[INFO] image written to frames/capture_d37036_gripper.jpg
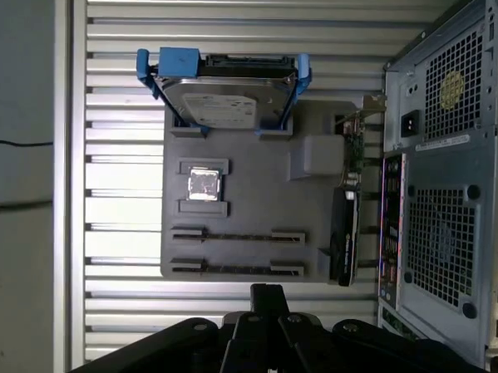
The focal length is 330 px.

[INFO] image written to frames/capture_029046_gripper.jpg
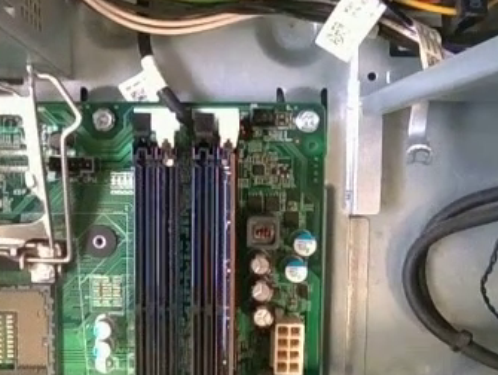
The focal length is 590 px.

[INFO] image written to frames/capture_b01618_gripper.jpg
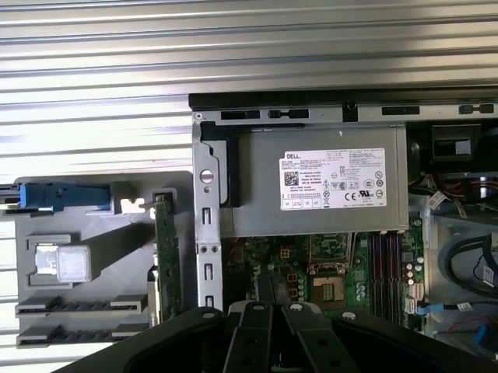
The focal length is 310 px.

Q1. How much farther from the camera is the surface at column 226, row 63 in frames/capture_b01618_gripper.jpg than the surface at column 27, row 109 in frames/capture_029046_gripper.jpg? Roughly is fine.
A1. 19 cm

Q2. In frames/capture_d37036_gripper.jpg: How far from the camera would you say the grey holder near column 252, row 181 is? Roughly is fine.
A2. 37 cm

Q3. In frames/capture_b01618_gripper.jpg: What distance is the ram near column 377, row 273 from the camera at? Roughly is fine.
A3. 36 cm

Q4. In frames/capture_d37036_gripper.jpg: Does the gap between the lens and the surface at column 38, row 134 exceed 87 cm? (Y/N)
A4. Y

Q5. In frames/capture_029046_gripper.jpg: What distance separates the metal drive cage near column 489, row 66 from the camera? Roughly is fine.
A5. 12 cm

